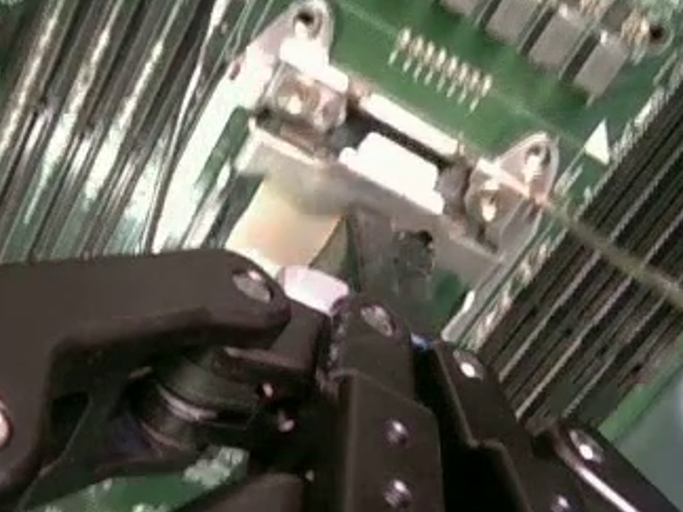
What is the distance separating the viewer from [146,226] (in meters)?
0.184

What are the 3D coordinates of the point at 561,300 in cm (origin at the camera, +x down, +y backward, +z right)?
(1.0, -19.5, 5.1)

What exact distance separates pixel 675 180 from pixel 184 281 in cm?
12.0

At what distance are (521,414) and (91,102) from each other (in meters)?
0.124

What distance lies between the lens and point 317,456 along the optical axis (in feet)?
0.297

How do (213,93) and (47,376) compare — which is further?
(213,93)

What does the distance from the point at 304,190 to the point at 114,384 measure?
83 millimetres

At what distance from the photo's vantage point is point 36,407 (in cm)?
7.3

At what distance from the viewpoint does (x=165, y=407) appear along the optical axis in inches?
4.13

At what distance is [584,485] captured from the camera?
0.113 meters

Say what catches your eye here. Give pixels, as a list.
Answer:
- thin wire lever (625,258)

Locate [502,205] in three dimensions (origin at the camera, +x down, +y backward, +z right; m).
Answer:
(-0.010, -0.179, 0.034)

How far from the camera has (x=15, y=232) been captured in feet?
0.596

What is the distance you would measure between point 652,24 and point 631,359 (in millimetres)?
77

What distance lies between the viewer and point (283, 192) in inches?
6.83

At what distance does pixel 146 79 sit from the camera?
17.0cm

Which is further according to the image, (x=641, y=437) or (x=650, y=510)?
(x=641, y=437)

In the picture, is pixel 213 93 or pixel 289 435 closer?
pixel 289 435
